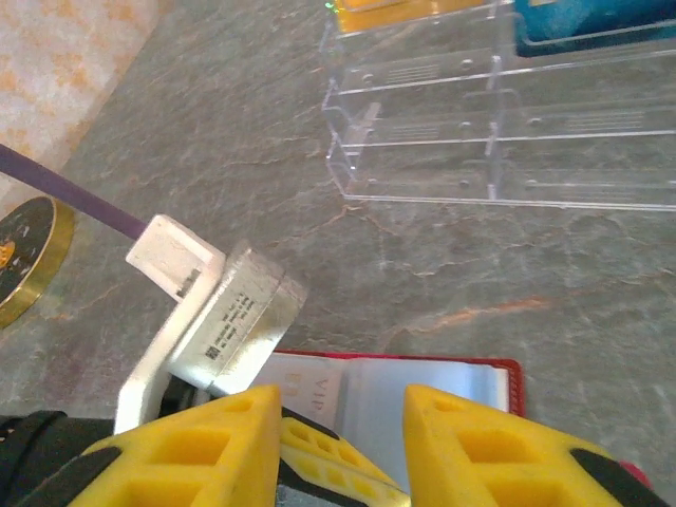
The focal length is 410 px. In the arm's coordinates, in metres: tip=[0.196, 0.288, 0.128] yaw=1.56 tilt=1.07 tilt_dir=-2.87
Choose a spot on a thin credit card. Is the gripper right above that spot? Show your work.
Thin credit card: at (550, 26)
Going straight down, the gripper lands at: (464, 451)
Error right in the image: about 0.082 m
Error up in the image: about 0.170 m
Image right, in the arm's axes = (cos(yaw), sin(yaw)) = (cos(1.56), sin(1.56)) = (0.011, 1.000)
Image up, in the arm's axes = (-sin(yaw), cos(yaw)) = (-1.000, 0.011)
Move = error right * image right + error up * image up = 0.082 * (0.011, 1.000) + 0.170 * (-1.000, 0.011) = (-0.169, 0.084) m
Goal = tip + move = (0.196, 0.288) + (-0.169, 0.084) = (0.027, 0.372) m
Length of the move = sqrt((-0.169)^2 + 0.084^2) = 0.189 m
Lined up (within 0.02 m)? 0.189 >= 0.02, so no
